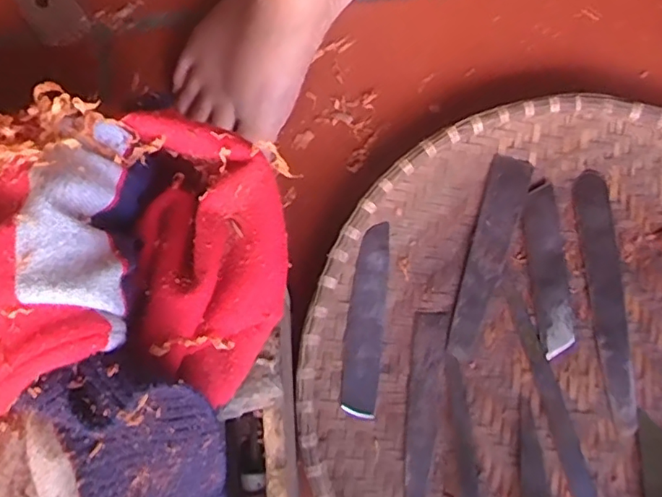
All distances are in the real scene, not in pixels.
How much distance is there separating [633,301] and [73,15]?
16.01 inches

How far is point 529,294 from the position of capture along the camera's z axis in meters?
0.347

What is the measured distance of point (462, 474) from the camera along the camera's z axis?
1.053 feet

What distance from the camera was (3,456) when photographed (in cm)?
17.9

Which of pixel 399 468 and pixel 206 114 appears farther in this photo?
pixel 206 114

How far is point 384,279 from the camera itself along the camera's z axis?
0.345 meters

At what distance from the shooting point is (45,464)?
170mm

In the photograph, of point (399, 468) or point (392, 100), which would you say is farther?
point (392, 100)

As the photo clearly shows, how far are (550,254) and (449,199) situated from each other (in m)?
0.071

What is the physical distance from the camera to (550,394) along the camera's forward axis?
33.0 centimetres

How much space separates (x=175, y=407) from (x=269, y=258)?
5.9 centimetres

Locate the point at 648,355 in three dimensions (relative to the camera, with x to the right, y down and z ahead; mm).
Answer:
(186, 62, 330)

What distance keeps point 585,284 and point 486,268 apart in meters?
0.061

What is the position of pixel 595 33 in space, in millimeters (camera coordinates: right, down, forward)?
(182, -147, 387)

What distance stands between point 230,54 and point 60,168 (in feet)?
0.615

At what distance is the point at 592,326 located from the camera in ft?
1.115

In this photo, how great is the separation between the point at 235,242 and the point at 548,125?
0.802 feet

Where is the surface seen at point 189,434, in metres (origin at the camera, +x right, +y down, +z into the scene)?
(-0.047, 0.062, 0.187)

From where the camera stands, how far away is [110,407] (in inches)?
6.44

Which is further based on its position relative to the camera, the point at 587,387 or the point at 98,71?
the point at 98,71

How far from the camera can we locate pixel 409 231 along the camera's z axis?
13.87 inches
